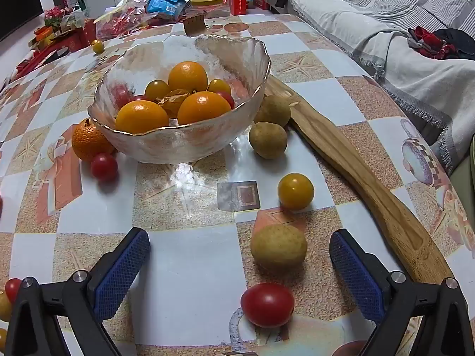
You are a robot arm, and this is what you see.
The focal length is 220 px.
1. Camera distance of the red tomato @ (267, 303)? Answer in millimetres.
77 millimetres
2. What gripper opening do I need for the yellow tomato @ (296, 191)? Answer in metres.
0.02 metres
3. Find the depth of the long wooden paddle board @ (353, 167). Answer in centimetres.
13 centimetres
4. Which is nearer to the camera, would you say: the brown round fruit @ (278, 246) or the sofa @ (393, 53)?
the brown round fruit
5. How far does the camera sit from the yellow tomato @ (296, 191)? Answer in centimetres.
11 centimetres
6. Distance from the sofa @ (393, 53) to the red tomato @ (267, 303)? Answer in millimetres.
942 millimetres
